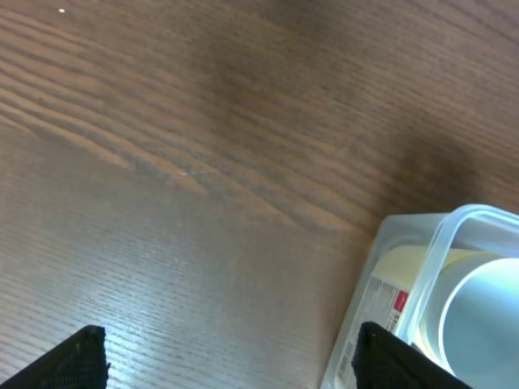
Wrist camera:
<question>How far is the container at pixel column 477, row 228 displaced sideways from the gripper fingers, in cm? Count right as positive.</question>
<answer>14.7</answer>
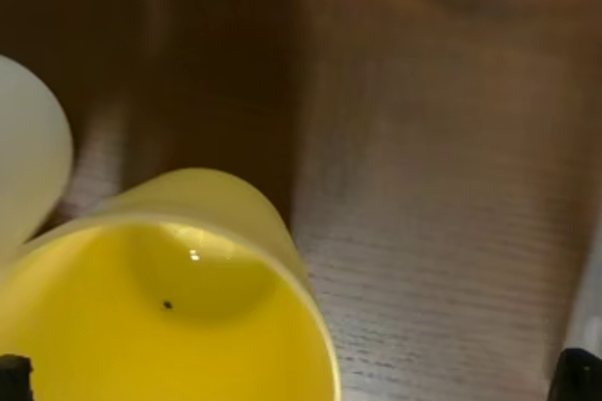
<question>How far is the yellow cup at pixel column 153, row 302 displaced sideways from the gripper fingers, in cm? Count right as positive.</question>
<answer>-4.1</answer>
